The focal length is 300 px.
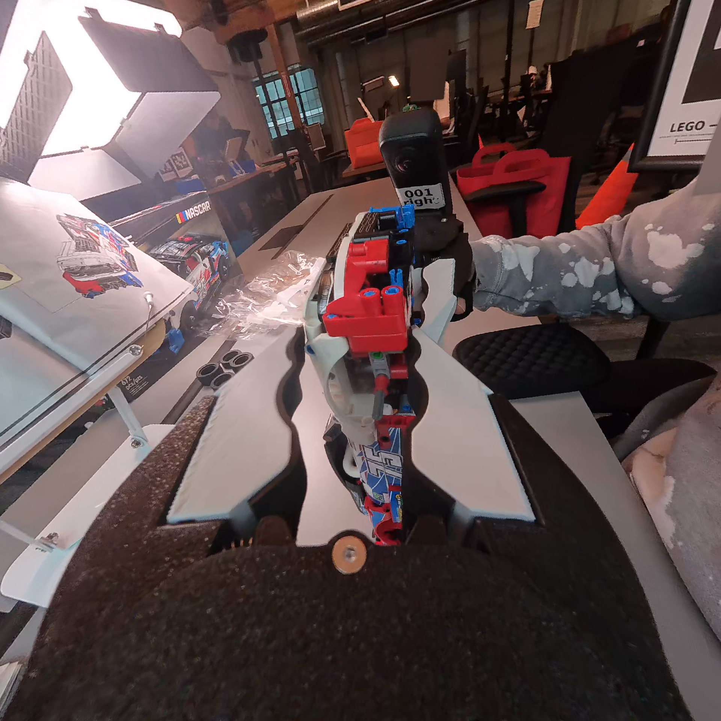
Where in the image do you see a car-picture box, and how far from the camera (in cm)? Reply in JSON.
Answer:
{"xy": [187, 265], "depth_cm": 62.5}

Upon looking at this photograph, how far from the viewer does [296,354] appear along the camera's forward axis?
0.383 ft

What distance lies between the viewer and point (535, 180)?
1007mm

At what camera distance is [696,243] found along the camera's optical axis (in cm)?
29.1

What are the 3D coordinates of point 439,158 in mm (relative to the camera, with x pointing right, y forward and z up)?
(59, 226, 151)

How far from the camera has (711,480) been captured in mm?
222

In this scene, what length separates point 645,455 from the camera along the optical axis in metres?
0.298

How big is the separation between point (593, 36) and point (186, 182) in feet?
22.327

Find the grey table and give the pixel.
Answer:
[554,437]

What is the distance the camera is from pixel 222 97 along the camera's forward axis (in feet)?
16.348

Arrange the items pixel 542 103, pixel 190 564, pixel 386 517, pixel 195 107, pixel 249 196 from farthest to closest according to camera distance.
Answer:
pixel 542 103
pixel 249 196
pixel 195 107
pixel 386 517
pixel 190 564

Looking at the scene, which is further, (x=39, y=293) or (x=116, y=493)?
(x=39, y=293)

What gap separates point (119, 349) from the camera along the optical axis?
32.8 centimetres

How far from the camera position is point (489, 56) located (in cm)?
496.2

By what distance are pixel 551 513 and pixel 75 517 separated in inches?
20.86

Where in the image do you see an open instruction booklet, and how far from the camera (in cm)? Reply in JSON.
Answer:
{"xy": [78, 273], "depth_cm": 32.4}

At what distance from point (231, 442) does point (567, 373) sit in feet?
1.348

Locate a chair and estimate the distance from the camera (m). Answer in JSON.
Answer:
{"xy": [534, 359], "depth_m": 0.400}

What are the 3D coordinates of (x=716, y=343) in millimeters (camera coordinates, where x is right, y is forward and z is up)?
(1456, 1237, 70)

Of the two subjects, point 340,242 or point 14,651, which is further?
point 14,651

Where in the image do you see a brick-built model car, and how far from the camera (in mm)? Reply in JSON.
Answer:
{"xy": [367, 312], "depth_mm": 115}

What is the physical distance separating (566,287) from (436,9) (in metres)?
7.205
